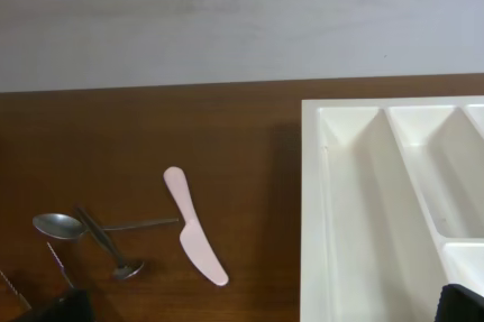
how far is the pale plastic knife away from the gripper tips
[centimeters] 23.7 centimetres
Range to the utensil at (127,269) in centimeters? 30.2 centimetres
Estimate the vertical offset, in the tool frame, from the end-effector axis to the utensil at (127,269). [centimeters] 13.0 centimetres down
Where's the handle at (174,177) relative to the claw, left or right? left
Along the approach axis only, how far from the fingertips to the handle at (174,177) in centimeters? 29.0 centimetres
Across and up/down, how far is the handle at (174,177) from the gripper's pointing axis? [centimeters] 10.3 centimetres left, then 10.6 centimetres down
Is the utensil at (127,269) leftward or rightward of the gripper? left
